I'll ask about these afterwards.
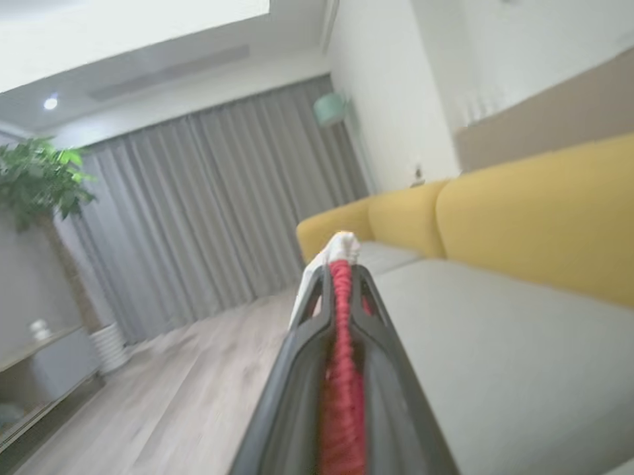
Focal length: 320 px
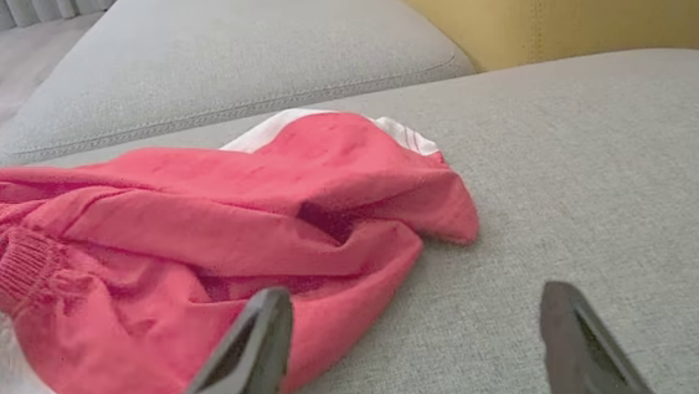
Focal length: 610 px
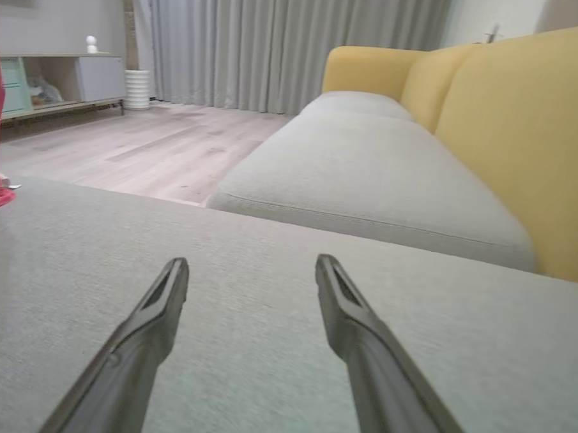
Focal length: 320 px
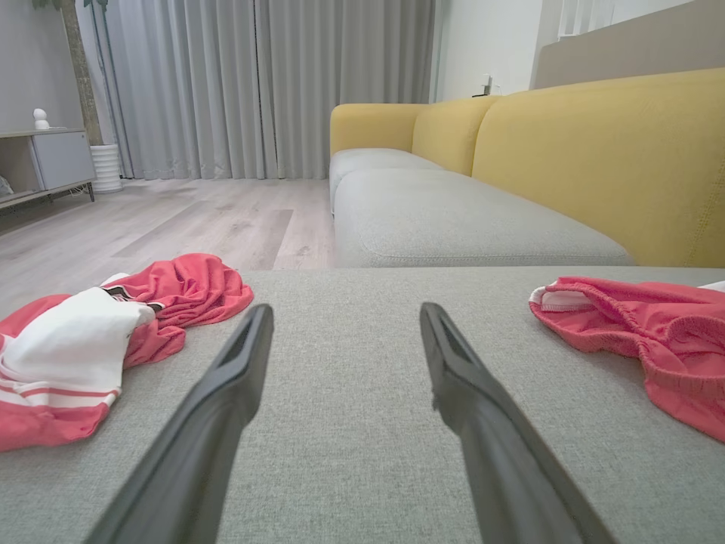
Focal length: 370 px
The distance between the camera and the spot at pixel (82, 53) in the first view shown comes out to 2.52 m.
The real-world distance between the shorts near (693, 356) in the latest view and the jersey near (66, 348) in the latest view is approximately 0.46 m.
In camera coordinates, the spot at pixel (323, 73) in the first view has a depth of 3.59 m.
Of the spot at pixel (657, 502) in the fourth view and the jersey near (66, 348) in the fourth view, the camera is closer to the spot at pixel (657, 502) in the fourth view.
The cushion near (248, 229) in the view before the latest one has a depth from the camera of 0.35 m.
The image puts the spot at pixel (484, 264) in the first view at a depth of 1.22 m.
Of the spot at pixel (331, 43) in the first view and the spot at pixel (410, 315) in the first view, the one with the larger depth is the spot at pixel (331, 43) in the first view.
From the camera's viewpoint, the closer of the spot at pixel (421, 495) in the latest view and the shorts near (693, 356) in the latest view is the spot at pixel (421, 495) in the latest view.
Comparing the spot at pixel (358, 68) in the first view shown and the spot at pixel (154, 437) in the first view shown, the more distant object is the spot at pixel (358, 68) in the first view shown.
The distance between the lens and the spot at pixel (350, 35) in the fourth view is 3.38 m.
